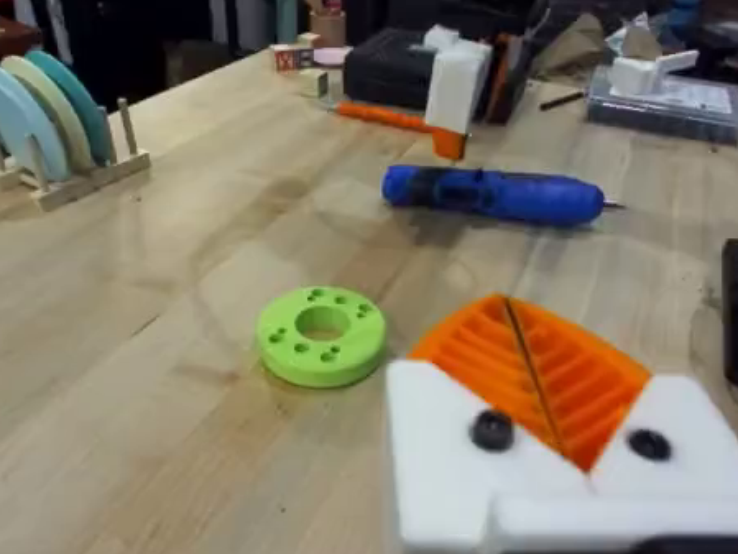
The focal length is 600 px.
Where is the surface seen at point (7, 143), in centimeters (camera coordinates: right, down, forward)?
(-34.1, -12.6, 56.2)

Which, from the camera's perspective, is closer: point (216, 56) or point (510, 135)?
point (510, 135)

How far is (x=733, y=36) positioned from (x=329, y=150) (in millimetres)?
1061

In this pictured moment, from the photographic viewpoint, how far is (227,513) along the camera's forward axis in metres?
0.31

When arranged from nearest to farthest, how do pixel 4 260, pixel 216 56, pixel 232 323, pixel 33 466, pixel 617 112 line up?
1. pixel 33 466
2. pixel 232 323
3. pixel 4 260
4. pixel 617 112
5. pixel 216 56

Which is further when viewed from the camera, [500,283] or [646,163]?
[646,163]

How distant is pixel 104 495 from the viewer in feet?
1.05

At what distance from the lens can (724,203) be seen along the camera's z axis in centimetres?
63.4

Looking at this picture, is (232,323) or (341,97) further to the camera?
(341,97)

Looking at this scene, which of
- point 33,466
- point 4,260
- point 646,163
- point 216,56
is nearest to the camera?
point 33,466

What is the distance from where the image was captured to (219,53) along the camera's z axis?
2381 millimetres

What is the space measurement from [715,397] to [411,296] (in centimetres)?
22.2

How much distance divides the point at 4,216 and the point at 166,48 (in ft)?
7.23

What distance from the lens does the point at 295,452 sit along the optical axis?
0.35m

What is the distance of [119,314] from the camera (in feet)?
1.44

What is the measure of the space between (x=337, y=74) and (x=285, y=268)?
51.4cm

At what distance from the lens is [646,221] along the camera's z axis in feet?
1.96

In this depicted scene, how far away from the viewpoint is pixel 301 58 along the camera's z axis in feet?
3.05

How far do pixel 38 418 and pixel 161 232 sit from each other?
21.6 cm

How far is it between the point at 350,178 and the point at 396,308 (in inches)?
8.66

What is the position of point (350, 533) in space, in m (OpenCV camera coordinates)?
(-0.009, 0.133, 0.309)

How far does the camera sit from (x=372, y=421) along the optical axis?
371 millimetres

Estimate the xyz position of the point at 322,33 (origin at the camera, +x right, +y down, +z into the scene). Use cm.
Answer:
(-7.5, -39.4, 97.4)
